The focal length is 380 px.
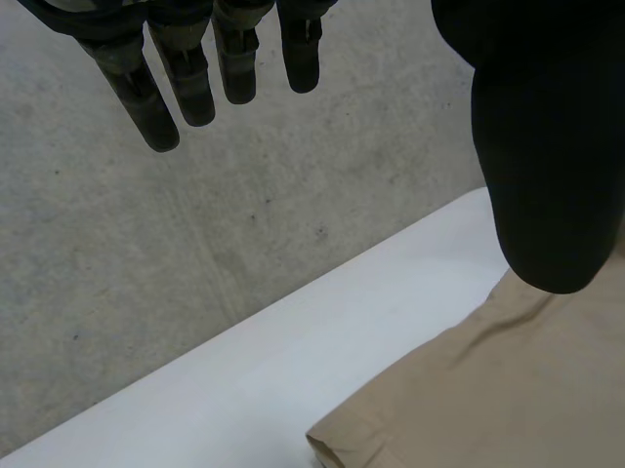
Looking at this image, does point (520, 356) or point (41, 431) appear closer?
point (520, 356)

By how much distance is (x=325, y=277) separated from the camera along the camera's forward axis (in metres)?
0.70

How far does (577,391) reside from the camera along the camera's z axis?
0.26 meters

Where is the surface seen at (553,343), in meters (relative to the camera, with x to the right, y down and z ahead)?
(0.196, 0.087, 0.311)

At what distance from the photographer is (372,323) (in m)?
0.45

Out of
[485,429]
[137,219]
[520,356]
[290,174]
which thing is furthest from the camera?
[290,174]

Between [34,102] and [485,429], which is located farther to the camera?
[34,102]

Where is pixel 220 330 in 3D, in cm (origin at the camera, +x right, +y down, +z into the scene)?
(-15.3, 15.2, 62.8)

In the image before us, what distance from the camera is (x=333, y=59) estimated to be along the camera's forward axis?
0.73m

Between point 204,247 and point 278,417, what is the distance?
0.34m

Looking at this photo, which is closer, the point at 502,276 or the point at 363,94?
the point at 502,276

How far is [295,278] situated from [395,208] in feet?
0.88

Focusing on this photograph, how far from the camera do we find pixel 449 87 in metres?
0.88

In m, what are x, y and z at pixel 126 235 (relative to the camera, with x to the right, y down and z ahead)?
(-0.274, -0.003, 0.559)

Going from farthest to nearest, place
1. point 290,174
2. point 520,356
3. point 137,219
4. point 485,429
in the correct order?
1. point 290,174
2. point 137,219
3. point 520,356
4. point 485,429

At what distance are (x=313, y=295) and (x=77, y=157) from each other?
401 mm

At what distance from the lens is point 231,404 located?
15.71 inches

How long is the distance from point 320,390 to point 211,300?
31.2 centimetres

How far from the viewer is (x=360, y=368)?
0.37 m

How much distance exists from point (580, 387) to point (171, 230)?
20.92 inches

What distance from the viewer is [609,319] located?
0.31 metres

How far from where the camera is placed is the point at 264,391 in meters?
0.40

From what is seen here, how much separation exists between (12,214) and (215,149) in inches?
11.31
